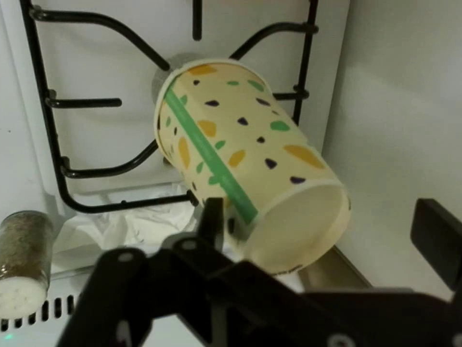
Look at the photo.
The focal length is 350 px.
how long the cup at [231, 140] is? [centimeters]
Around 13.6 centimeters, longest side.
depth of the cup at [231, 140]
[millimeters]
The cup at [231, 140] sits about 174 millimeters away.
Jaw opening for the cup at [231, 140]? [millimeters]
Around 65 millimeters across.
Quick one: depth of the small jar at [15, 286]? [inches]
About 10.2 inches from the camera.
